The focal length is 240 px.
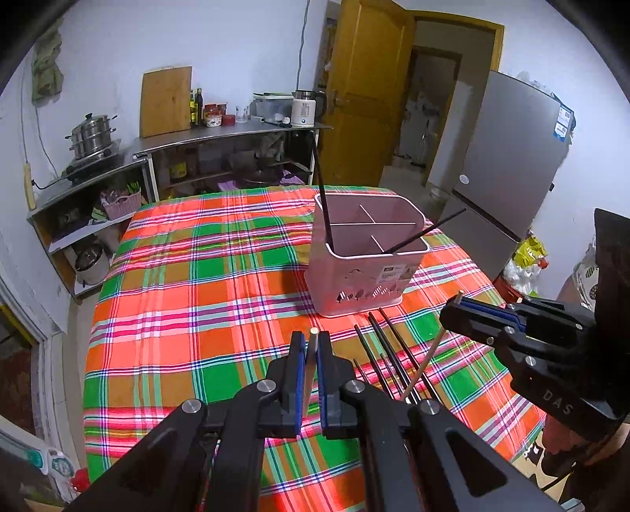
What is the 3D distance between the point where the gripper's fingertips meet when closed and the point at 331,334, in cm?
19.6

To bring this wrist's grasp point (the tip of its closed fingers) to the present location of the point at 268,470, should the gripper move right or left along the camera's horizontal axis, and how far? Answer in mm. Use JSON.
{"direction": "left", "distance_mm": 45}

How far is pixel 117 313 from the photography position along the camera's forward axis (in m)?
0.278

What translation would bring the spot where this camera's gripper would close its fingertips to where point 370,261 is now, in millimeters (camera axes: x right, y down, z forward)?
(70, -51, 152)

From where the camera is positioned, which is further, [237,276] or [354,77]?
[354,77]

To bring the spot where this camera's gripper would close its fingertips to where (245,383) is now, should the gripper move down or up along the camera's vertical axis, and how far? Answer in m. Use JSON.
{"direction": "down", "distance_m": 0.090}

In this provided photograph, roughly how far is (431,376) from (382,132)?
2104 millimetres

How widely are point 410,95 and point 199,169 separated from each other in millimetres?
3309

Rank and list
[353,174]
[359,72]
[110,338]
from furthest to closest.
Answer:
[353,174] → [359,72] → [110,338]

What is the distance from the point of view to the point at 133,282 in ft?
1.053

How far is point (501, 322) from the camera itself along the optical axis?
11.1cm

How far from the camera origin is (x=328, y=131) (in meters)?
1.488

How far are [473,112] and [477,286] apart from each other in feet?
9.404

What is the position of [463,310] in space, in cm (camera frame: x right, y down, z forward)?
(9.4, 2.1, 12.9)

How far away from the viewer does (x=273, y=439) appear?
8.39 inches

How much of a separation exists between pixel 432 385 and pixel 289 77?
6.481 ft

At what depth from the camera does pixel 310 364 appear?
0.111 m

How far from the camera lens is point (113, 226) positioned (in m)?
1.033

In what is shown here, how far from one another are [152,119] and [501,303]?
5.934 feet

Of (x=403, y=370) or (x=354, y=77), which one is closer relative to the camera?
(x=403, y=370)

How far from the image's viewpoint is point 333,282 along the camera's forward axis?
299mm

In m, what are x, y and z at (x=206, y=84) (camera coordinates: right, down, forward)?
(-0.676, -1.222, 1.073)

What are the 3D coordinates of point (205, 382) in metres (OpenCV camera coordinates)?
(-0.125, 0.125, 0.245)

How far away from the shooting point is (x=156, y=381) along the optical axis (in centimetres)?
22.9

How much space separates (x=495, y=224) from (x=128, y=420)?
4.895ft

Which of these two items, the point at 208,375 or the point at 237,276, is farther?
the point at 237,276

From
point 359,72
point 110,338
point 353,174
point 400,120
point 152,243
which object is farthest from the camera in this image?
point 400,120
